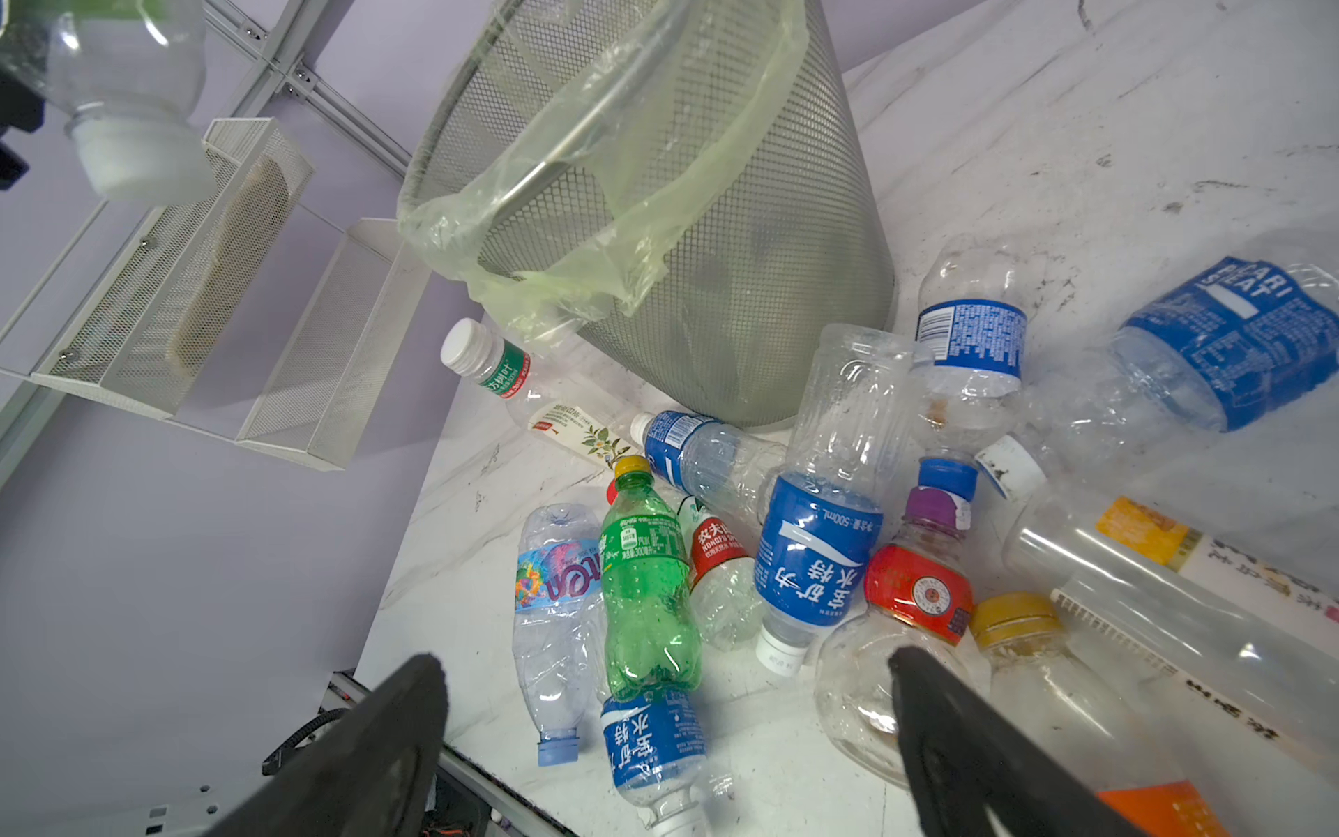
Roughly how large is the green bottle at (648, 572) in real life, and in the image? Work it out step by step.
Actual span ≈ 15.4 cm
Edges: (642, 457), (655, 687)
Apparent span = sqrt((655 - 642)^2 + (687 - 457)^2) = 230 px
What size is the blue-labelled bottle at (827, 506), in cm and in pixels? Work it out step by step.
Actual span ≈ 20.8 cm
Edges: (780, 673), (877, 331)
Apparent span = sqrt((877 - 780)^2 + (673 - 331)^2) = 355 px
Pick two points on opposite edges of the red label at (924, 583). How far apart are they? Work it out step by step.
Actual span ≈ 3.3 cm
Edges: (906, 620), (935, 562)
Apparent span = sqrt((935 - 906)^2 + (620 - 562)^2) = 65 px
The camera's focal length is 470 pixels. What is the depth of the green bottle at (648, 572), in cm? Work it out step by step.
Depth = focal length * actual span / apparent span = 470 * 15.4 / 230 = 31.5 cm
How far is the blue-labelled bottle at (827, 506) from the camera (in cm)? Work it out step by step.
Depth = focal length * actual span / apparent span = 470 * 20.8 / 355 = 27.5 cm
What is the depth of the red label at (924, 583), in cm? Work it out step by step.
Depth = focal length * actual span / apparent span = 470 * 3.3 / 65 = 23.9 cm
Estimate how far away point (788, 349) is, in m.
0.318
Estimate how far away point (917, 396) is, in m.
0.297
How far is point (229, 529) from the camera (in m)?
0.599
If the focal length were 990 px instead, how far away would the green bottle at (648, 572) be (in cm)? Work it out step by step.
Depth = focal length * actual span / apparent span = 990 * 15.4 / 230 = 66.3 cm
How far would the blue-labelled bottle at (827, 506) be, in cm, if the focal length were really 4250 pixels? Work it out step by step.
Depth = focal length * actual span / apparent span = 4250 * 20.8 / 355 = 249.0 cm
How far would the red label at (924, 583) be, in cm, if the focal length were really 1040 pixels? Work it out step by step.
Depth = focal length * actual span / apparent span = 1040 * 3.3 / 65 = 52.8 cm
